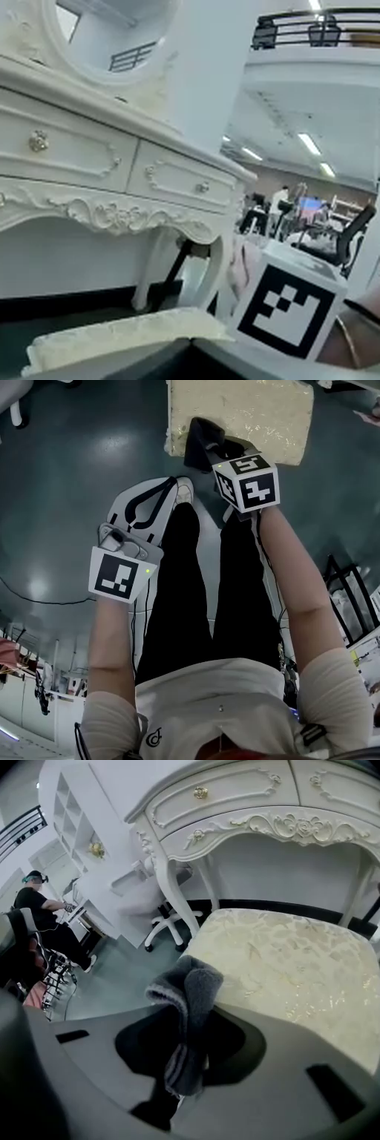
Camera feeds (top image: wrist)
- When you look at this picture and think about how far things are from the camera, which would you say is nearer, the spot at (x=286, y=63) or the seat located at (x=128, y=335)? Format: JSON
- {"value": "seat located at (x=128, y=335)"}
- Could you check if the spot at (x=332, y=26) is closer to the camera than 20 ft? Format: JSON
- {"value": true}
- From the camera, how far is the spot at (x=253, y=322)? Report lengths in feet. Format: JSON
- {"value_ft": 0.5}
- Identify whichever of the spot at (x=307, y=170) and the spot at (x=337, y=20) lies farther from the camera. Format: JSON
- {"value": "spot at (x=307, y=170)"}
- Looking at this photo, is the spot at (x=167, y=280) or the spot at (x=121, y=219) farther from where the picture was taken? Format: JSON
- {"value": "spot at (x=167, y=280)"}
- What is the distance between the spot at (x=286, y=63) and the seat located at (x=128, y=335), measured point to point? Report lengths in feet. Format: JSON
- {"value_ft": 12.1}
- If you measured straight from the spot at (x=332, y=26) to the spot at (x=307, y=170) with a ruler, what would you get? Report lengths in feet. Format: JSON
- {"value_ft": 12.0}
